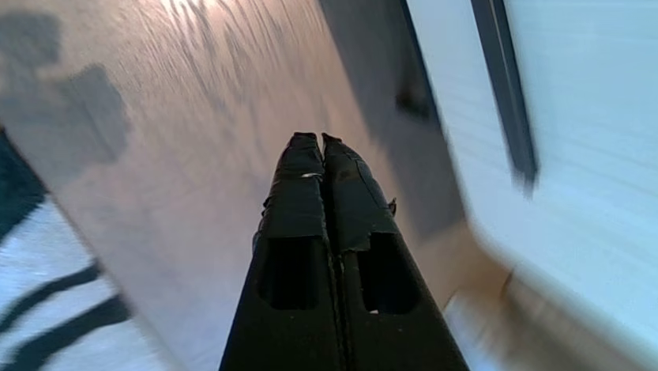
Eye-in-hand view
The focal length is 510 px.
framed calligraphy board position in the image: no framed calligraphy board visible
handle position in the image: <492, 50>
